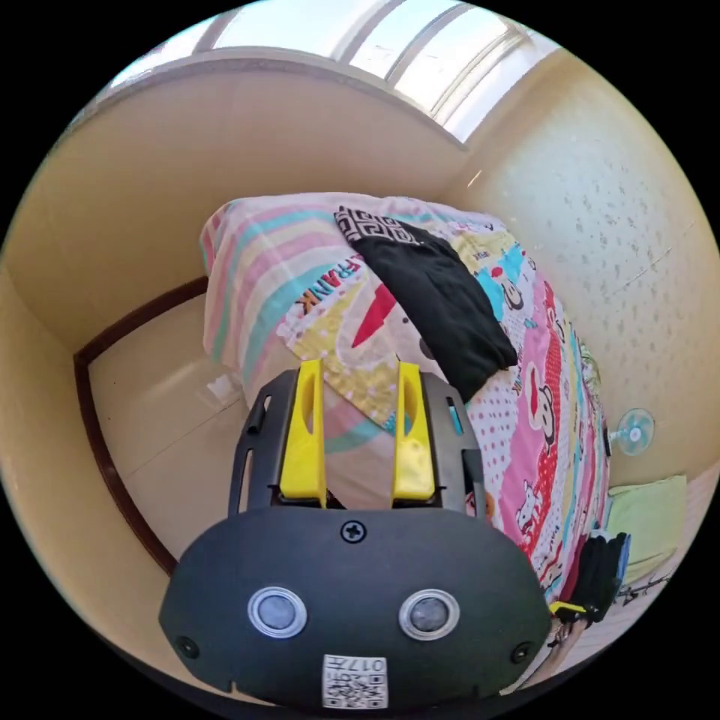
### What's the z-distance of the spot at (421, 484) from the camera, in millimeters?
Approximately 63 millimeters.

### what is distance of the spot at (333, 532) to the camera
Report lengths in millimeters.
Approximately 44 millimeters.

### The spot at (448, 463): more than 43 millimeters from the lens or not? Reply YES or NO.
YES.

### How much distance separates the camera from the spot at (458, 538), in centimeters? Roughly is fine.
Approximately 4 centimeters.

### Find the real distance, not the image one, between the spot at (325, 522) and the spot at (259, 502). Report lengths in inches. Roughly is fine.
Approximately 1 inch.

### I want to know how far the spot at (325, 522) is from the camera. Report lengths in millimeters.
Approximately 46 millimeters.

